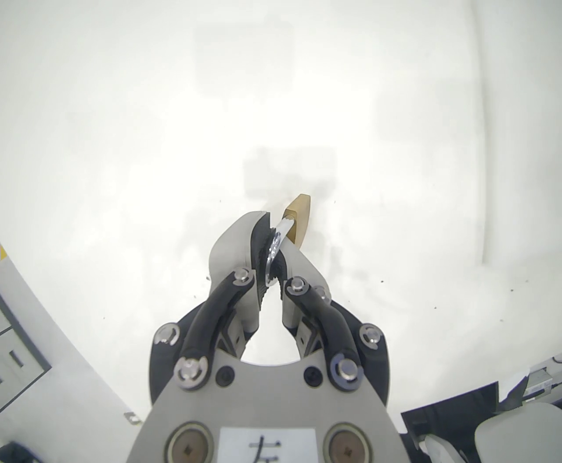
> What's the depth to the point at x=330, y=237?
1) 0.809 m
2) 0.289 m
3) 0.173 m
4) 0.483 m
3)
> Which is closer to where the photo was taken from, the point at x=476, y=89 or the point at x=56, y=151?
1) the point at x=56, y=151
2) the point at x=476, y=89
2)
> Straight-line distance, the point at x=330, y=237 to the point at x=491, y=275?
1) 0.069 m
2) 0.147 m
2)
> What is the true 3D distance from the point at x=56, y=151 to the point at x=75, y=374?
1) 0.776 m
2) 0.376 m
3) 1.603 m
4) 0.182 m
3)
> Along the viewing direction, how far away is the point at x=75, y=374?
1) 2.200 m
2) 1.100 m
2)
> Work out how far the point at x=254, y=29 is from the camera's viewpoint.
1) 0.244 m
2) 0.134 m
2)
